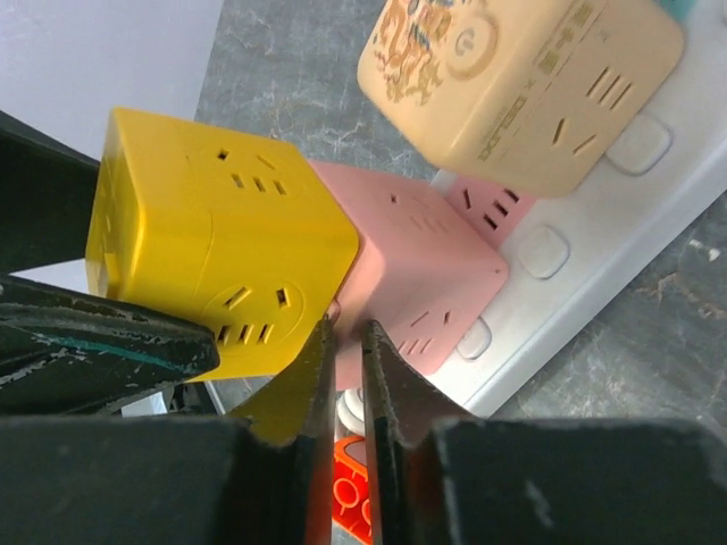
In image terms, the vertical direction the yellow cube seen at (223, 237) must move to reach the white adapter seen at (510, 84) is up.
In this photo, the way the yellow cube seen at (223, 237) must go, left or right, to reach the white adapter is right.
